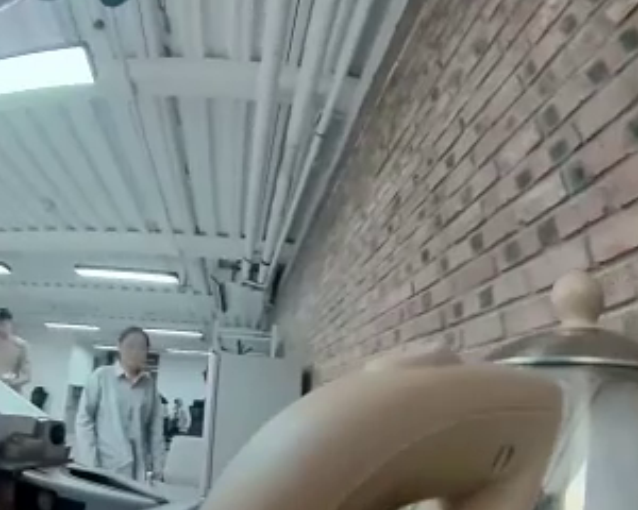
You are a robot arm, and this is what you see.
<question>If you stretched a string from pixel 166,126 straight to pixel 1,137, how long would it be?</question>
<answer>about 1.23 m</answer>
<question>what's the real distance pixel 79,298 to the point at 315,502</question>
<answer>about 3.83 m</answer>
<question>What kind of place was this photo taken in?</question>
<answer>It is a large indoor workspace with bright ceiling lights and a brick wall.</answer>
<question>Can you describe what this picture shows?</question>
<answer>A curved tan handle and a shiny metal lid with a round knob are close to the camera, with a person in a light shirt standing in the room behind.</answer>
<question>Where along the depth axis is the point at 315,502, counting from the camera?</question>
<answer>about 0.05 m</answer>
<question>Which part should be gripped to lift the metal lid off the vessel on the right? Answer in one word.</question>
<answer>Knob</answer>
